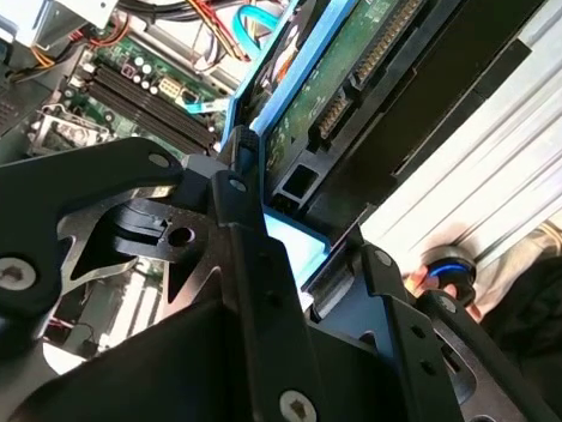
(1) Can you tell me whether the surface at [269, 391] or the surface at [113, 82] is closer to the camera?
Solution: surface at [269, 391]
(2) what depth is the surface at [54, 237] at
Give it in millimetres. Number only.
Solution: 75
(3) What distance separates the surface at [354, 224] from the camera (millimetres)? Number only.
Solution: 139
(4) I need to know which of the surface at [271, 273] and the surface at [477, 245] is farther from the camera.
Solution: surface at [477, 245]
(5) how far away is the surface at [97, 390] from the camera in this shot
Give it in millimetres. Number only.
Solution: 60
(6) Give me the direct distance from the surface at [269, 391] to the surface at [354, 224]. Give it in millimetres. Number only.
Solution: 79
